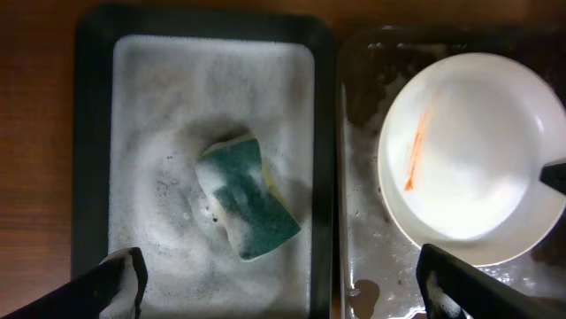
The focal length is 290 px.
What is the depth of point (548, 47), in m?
0.281
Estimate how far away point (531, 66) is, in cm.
27.8
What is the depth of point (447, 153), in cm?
26.9
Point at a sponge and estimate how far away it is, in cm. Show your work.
Position in the image: (260, 224)
Opposite edges: (219, 143), (271, 250)
Apparent size = √((271 - 219)² + (250 - 143)²) = 119 px
True size ≈ 9.1 cm
Depth = focal length × true size / apparent size = 290 × 9.1 / 119 = 22.2 cm
